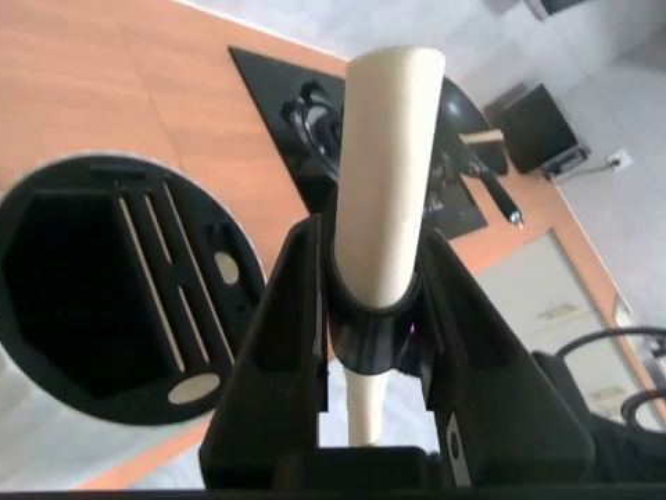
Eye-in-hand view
[request] Judging by depth only, is the point at (46, 56) nearer to the viewer than the point at (231, 57)? (Y/N)
[reply] Y.
[request] What's the camera depth reading for the point at (655, 27)?
[reply] It's 1.55 metres away.
[request] distance from camera to the point at (650, 115)?
[reply] About 1.67 metres from the camera.
[request] Between the point at (655, 27) and the point at (46, 56), what's the distance?
[reply] Estimated: 1.89 metres.
[request] Which would the camera see as farther away: the point at (561, 31) or the point at (576, 86)?
[reply] The point at (576, 86), I'd say.
[request] What's the depth of the point at (526, 172) in this frame?
[reply] The point at (526, 172) sits about 1.69 metres away.
